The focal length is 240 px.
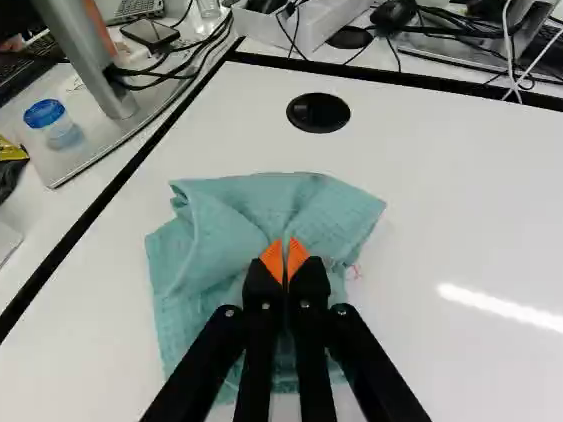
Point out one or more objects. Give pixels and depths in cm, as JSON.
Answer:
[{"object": "white table", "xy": [475, 202], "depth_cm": 24.2}]

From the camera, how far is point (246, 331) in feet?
0.389

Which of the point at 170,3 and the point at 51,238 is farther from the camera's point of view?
the point at 170,3

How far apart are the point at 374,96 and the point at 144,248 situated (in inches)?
13.78

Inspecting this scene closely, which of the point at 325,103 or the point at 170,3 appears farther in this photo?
the point at 170,3

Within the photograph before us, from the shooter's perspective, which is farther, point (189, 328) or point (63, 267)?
point (63, 267)

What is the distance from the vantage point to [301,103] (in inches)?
13.13

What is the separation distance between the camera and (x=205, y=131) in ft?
1.016

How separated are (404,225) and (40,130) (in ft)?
1.677

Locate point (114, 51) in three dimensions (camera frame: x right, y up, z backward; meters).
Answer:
(-0.371, 0.355, -0.523)

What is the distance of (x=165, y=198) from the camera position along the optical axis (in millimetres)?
253

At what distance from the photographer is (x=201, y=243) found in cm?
18.3

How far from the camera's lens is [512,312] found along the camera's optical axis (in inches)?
7.33

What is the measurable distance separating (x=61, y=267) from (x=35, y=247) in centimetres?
12.6

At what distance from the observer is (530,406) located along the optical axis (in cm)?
15.4

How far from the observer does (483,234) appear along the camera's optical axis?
0.732ft

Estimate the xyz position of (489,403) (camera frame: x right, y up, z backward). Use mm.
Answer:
(144, -133, -157)

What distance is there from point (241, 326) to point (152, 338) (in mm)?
108
